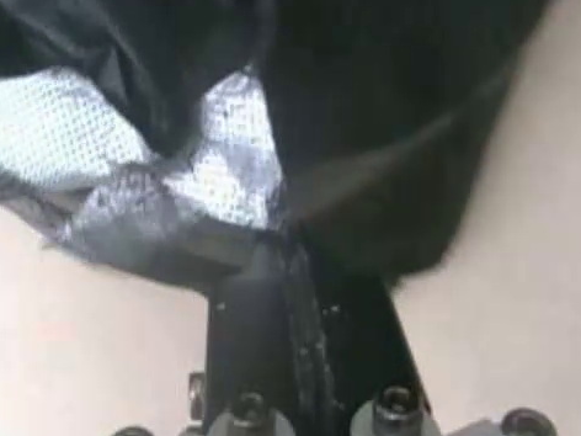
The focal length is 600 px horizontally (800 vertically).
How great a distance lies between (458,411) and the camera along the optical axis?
1.259 ft

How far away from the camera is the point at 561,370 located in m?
0.376

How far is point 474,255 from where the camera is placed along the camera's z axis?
1.075 feet

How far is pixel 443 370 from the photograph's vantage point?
0.366 m

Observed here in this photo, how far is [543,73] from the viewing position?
0.282 m

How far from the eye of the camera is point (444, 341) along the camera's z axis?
355 mm

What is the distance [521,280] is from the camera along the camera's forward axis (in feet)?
1.109
